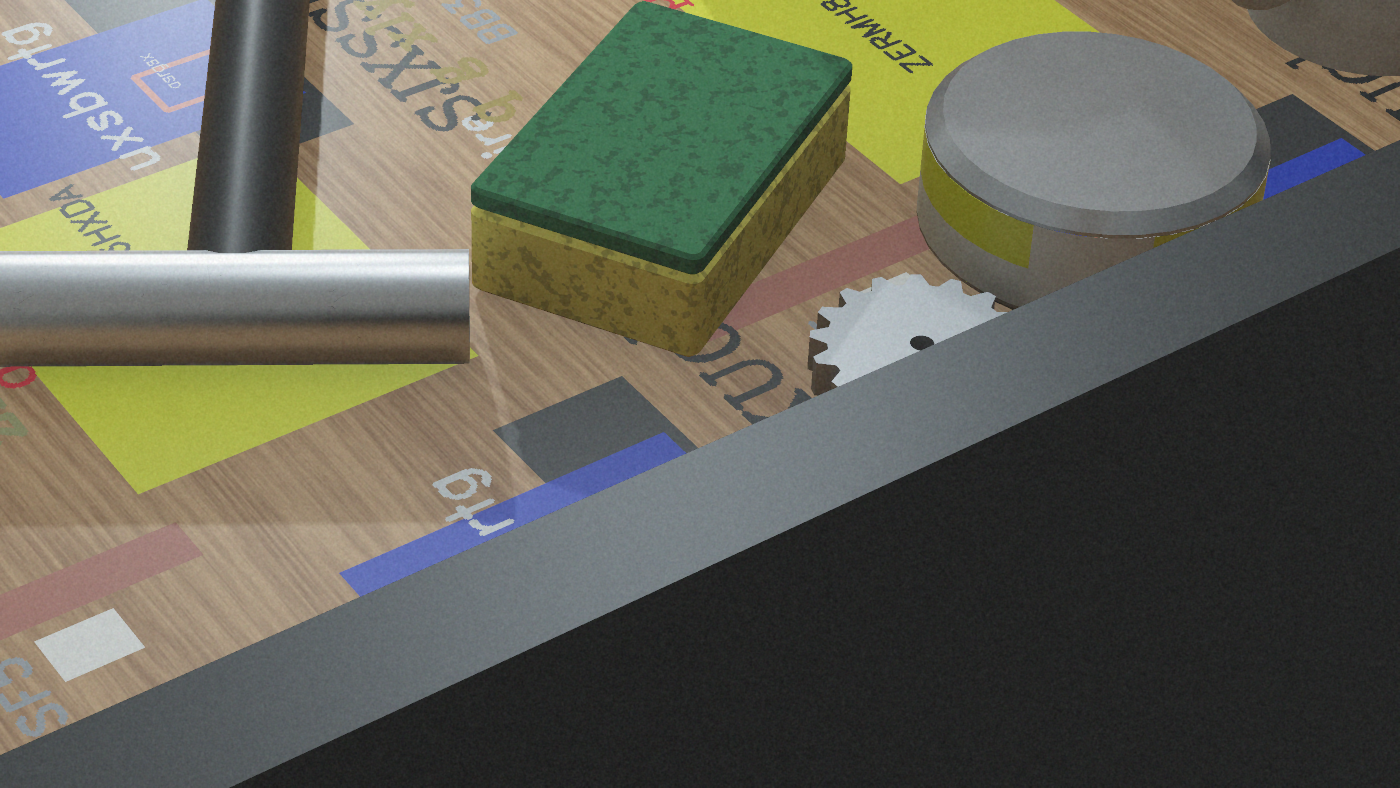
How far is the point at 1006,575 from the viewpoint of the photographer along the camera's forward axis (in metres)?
0.460

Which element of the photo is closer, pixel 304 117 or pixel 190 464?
pixel 190 464

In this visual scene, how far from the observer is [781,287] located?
0.782 metres

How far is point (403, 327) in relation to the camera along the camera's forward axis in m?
0.737

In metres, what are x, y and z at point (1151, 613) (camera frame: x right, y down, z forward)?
(0.070, 0.034, 0.491)

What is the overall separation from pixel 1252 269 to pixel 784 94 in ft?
1.085

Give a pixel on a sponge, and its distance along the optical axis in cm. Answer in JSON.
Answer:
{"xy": [660, 177], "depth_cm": 76.1}

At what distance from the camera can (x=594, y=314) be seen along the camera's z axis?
0.762m

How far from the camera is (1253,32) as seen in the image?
0.877 meters

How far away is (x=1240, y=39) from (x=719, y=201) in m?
0.194

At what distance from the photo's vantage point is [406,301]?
0.736 m

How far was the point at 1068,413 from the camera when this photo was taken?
0.447 m

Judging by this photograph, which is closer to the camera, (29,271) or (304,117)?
(29,271)

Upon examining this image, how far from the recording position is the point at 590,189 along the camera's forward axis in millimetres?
756

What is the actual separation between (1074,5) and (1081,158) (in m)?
0.128

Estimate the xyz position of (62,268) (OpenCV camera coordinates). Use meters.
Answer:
(-0.147, -0.029, 0.734)

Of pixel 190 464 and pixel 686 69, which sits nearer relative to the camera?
pixel 190 464

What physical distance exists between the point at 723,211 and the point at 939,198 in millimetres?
59
